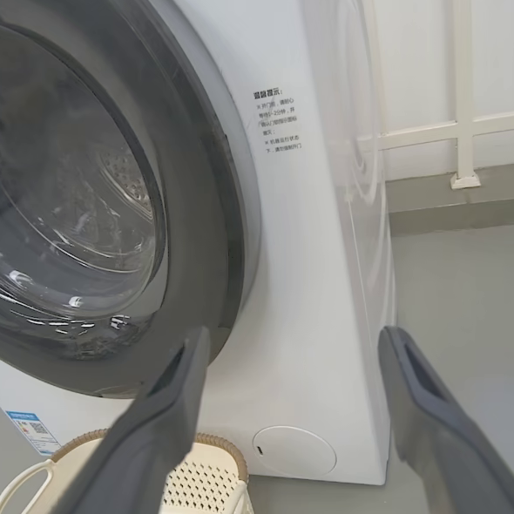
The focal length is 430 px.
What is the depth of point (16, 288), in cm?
48.7
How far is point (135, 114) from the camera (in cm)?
30.1
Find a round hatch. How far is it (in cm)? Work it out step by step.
Position in the image: (294, 449)
Edge pixels: (256, 449), (334, 455)
Apparent size = √((334 - 256)² + (455 - 449)²) = 78 px
Actual size ≈ 9.5 cm
Distance from the camera = focal length × actual size / apparent size = 430 × 9.5 / 78 = 52.4 cm
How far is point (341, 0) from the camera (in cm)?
38.5
